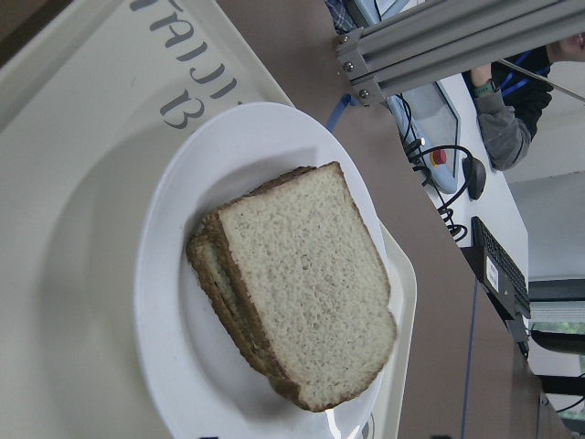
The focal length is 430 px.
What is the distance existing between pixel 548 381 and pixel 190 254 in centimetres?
102.5

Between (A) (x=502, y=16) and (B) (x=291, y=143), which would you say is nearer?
(B) (x=291, y=143)

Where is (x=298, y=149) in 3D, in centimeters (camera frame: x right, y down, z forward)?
(0.4, -4.8, 28.2)

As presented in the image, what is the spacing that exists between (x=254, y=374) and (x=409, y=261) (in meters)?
0.234

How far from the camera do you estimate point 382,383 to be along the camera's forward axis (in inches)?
15.17

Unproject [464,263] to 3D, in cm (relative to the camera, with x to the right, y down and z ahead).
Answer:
(24.9, 6.1, 61.6)

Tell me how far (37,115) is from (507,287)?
99.2 cm

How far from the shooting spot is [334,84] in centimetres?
38.8

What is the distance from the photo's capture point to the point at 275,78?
32.1cm

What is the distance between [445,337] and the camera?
52.1cm

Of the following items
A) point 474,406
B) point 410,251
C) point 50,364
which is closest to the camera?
point 50,364

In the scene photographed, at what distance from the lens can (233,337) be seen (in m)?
0.246

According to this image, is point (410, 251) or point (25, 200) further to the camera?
point (410, 251)

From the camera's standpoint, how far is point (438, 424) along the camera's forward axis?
18.57 inches

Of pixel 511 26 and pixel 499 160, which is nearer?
pixel 511 26

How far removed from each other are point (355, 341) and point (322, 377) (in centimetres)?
3.0

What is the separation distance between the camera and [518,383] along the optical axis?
0.767 metres

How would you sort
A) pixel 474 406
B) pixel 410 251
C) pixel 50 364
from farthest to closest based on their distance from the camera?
1. pixel 474 406
2. pixel 410 251
3. pixel 50 364

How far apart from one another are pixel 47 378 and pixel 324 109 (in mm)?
285

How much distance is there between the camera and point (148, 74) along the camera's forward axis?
231mm

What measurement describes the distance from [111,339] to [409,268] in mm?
320

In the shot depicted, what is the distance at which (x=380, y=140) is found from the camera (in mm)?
449

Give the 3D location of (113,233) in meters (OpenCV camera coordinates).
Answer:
(-0.086, 0.006, 0.204)
